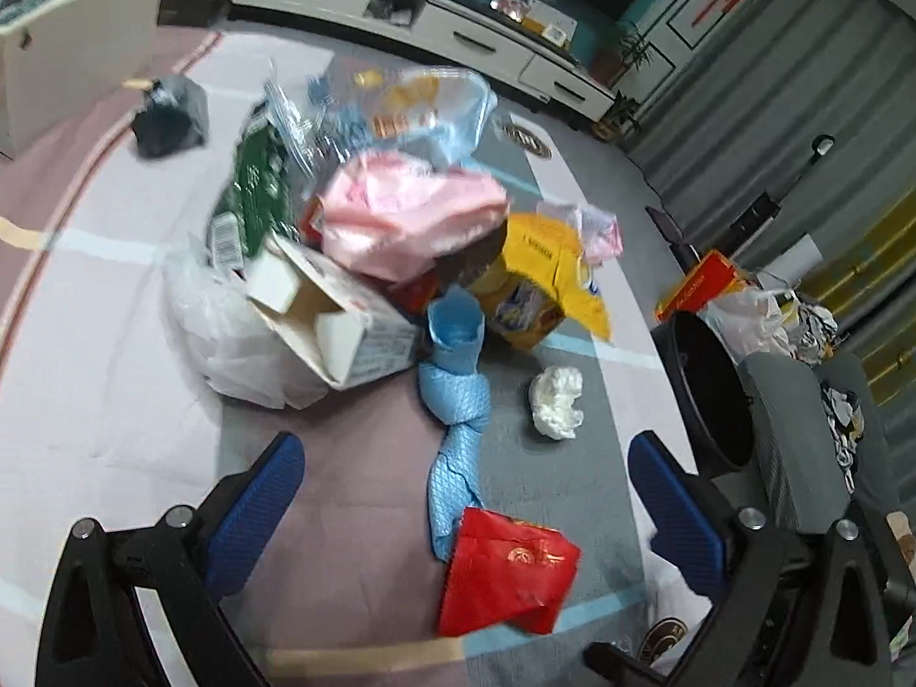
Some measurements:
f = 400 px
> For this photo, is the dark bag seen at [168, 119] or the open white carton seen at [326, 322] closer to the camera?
open white carton
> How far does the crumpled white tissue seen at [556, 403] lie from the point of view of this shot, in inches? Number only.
10
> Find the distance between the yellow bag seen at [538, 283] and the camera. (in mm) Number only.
186
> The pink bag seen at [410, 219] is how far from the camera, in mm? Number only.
164
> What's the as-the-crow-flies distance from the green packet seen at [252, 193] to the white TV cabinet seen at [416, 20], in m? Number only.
1.75
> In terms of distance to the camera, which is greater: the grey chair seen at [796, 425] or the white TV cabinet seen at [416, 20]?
white TV cabinet
